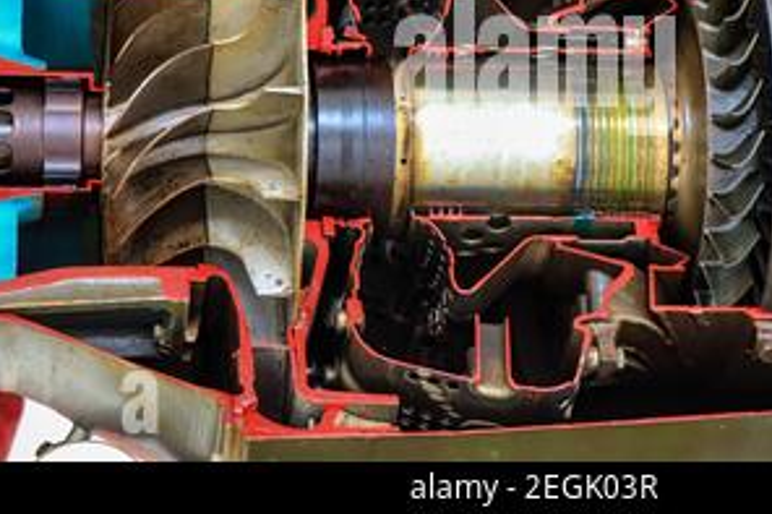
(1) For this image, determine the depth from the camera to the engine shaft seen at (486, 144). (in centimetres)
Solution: 148.6 cm
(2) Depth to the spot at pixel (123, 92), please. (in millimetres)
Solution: 1472 mm
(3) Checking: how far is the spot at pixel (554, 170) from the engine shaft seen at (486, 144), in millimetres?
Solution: 44 mm
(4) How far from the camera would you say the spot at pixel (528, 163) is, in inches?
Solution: 58.7 in
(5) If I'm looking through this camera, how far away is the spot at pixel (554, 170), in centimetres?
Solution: 149.2 cm
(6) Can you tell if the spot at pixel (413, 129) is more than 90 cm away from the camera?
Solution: Yes
